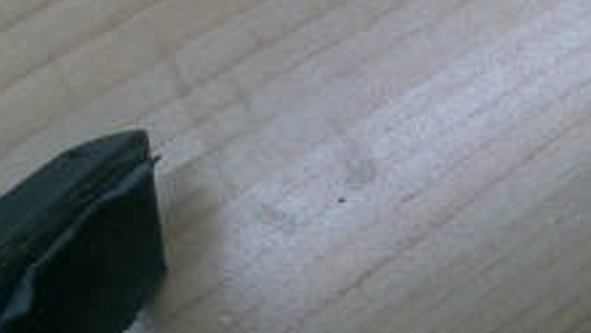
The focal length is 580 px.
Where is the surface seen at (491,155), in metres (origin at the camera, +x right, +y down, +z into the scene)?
(0.035, -0.002, 0.099)

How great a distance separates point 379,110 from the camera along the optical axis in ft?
0.339

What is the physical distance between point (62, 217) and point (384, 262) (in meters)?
0.051

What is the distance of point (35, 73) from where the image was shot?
0.114 meters

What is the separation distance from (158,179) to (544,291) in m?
0.069

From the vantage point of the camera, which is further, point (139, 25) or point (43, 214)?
point (139, 25)

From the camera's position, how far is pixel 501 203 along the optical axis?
0.317ft

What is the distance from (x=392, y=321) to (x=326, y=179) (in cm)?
2.6

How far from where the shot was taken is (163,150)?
0.352 feet

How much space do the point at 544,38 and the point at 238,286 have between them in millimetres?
71

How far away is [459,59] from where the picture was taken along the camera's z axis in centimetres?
10.3

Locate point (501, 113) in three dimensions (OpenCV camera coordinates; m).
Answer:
(0.037, -0.010, 0.100)

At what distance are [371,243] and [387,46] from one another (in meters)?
0.036

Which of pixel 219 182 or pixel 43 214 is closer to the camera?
pixel 43 214

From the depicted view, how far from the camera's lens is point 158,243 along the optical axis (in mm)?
96

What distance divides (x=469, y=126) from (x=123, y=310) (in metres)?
0.062

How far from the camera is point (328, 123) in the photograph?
4.10 inches

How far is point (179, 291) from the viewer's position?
10.2 cm

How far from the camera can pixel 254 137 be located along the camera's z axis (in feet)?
0.346

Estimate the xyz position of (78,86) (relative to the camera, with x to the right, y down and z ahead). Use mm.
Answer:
(-40, -15, 112)

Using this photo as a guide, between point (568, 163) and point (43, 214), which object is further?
point (568, 163)
